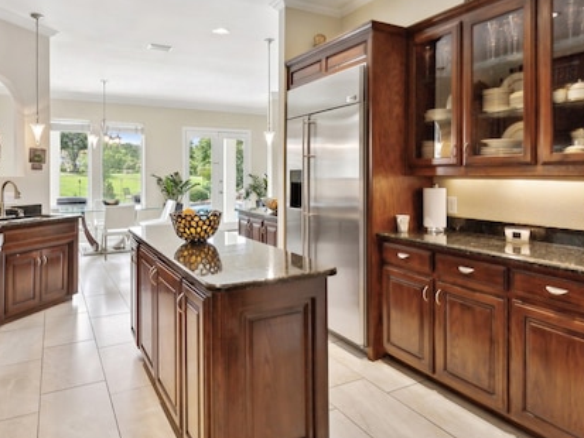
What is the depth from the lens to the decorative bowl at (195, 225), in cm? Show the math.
Edges: (170, 218), (221, 218)
Real span parallel to the image plane: about 30.9 cm
Span in the image = 221 - 170 = 51 px
Focal length: about 400 px
Distance = focal length * real span / span in the image = 400 * 30.9 / 51 = 242.4 cm
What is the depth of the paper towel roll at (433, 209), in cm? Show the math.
Edges: (434, 186), (435, 233)
Real span parallel to the image plane: about 34.1 cm
Span in the image = sqrt((435 - 434)^2 + (233 - 186)^2) = 47 px
Distance = focal length * real span / span in the image = 400 * 34.1 / 47 = 290.2 cm
